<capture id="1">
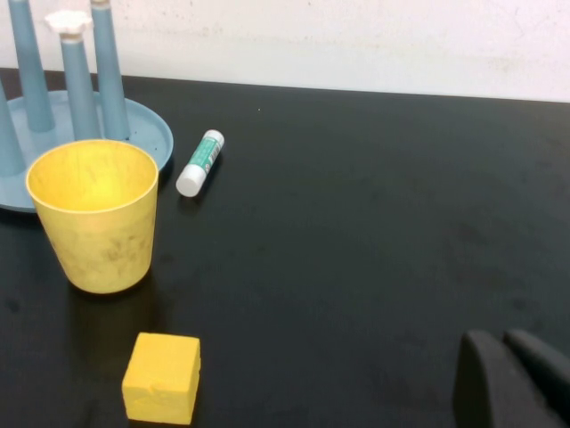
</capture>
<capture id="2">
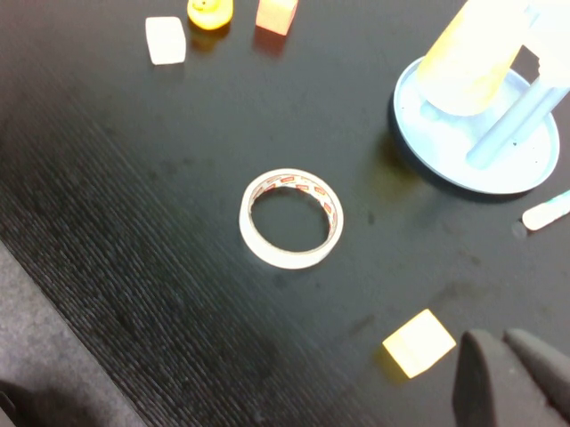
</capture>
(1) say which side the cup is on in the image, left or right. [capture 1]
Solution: Left
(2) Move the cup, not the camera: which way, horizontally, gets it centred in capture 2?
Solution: Left
